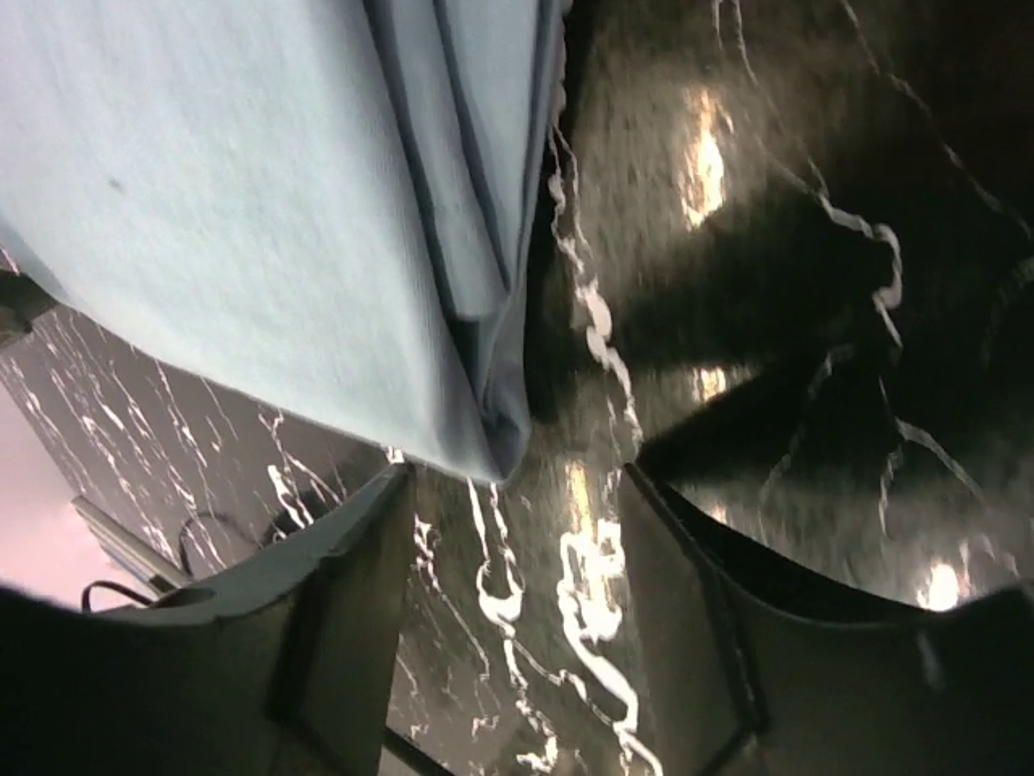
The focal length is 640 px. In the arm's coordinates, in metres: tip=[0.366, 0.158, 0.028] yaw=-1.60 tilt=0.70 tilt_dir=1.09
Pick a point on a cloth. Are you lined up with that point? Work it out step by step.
Cloth: at (278, 193)
Where the gripper would land, going straight down: (562, 436)
Gap right in the image: about -0.056 m
Gap up in the image: about 0.060 m
Image right, in the arm's axes = (cos(yaw), sin(yaw)) = (cos(-1.60), sin(-1.60)) = (-0.029, -1.000)
Image up, in the arm's axes = (-sin(yaw), cos(yaw)) = (1.000, -0.029)
Move = gap right * image right + gap up * image up = -0.056 * (-0.029, -1.000) + 0.060 * (1.000, -0.029) = (0.062, 0.054) m
Goal = tip + move = (0.366, 0.158) + (0.062, 0.054) = (0.428, 0.212) m
Distance to move = sqrt(0.062^2 + 0.054^2) = 0.082 m
Lined up (within 0.02 m)? 0.082 >= 0.02, so no
